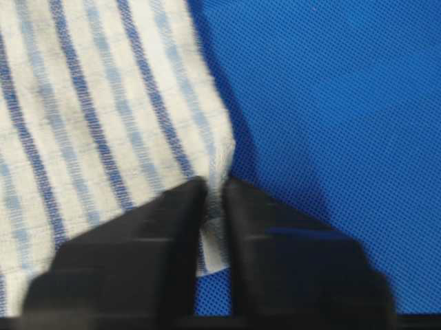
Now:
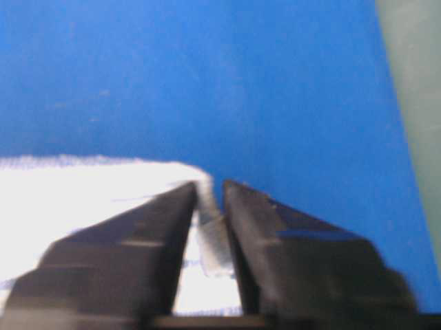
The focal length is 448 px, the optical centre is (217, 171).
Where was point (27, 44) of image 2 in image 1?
out of view
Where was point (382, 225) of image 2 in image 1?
out of view
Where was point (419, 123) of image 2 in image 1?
out of view
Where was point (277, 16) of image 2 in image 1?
out of view
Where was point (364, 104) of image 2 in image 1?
out of view
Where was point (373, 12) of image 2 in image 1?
out of view
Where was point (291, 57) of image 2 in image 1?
out of view
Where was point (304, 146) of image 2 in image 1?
out of view
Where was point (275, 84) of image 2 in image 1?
out of view
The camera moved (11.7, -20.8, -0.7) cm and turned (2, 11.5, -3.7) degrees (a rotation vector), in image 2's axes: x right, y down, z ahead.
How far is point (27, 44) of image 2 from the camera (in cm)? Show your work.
In image 1: out of view, so can't triangulate
Depth by eye: about 24.1 cm
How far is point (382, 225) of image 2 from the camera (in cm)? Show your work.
In image 1: out of view, so can't triangulate
Depth by eye: about 25.9 cm
